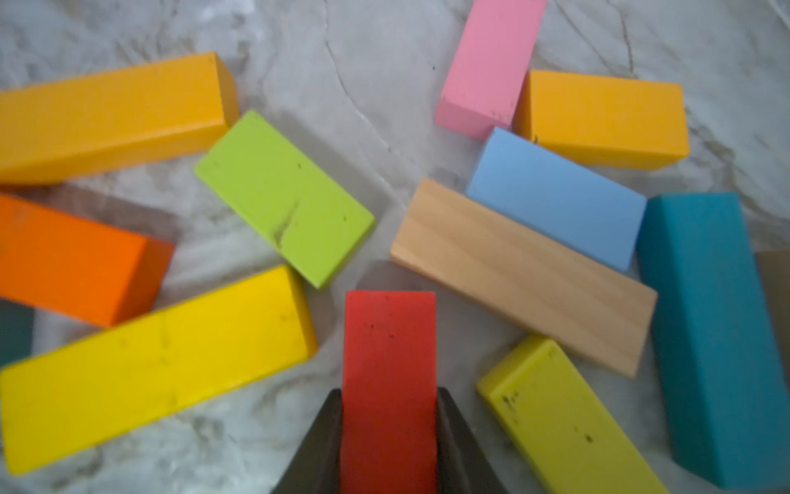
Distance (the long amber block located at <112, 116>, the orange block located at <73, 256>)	48mm
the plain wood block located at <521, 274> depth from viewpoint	94mm
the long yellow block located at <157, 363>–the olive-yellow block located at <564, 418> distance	127mm
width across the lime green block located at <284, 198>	29mm
